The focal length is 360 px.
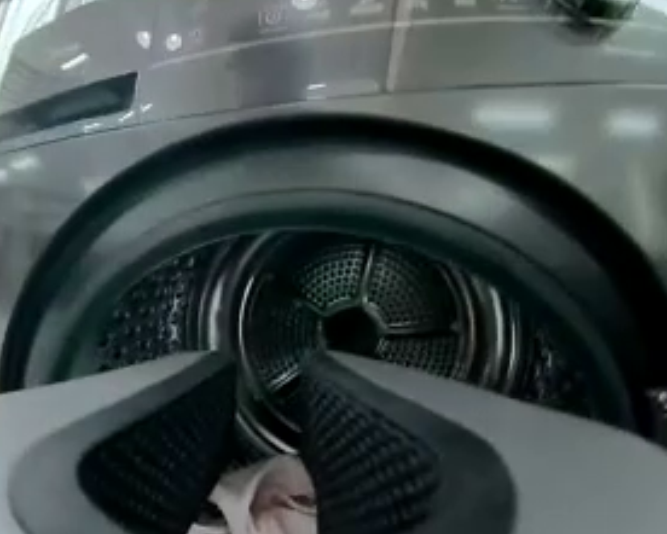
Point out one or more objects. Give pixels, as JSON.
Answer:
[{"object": "clothes", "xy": [274, 518]}]

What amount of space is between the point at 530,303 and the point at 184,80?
0.757 feet

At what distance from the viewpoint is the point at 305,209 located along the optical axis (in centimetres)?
19.1

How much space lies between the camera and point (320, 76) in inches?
6.98

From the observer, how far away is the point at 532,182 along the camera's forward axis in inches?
6.67

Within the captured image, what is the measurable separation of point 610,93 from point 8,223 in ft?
1.317

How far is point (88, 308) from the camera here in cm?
21.7

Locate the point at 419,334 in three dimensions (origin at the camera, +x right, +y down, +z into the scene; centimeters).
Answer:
(14.7, 11.8, 64.9)

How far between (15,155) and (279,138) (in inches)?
8.57

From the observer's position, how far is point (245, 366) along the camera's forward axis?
67.4cm

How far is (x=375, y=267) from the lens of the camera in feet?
2.153

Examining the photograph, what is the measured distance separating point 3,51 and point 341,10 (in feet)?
8.881

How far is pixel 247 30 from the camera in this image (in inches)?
7.16

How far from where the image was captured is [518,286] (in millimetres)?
186

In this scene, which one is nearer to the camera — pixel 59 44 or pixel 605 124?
pixel 605 124

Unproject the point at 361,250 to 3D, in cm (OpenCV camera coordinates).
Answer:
(4.9, -2.9, 65.8)
